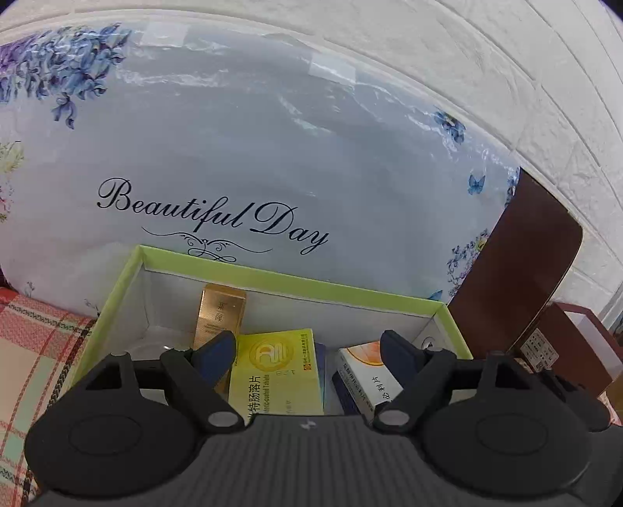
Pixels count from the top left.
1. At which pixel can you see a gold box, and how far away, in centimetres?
(218,316), 20 cm
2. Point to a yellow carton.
(276,370)
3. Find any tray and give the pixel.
(272,279)
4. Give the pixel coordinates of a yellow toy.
This image doesn't seem to have a yellow toy in it.
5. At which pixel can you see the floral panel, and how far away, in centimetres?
(253,148), 17 cm
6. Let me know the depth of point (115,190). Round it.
16 cm
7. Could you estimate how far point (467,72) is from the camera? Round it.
16 cm
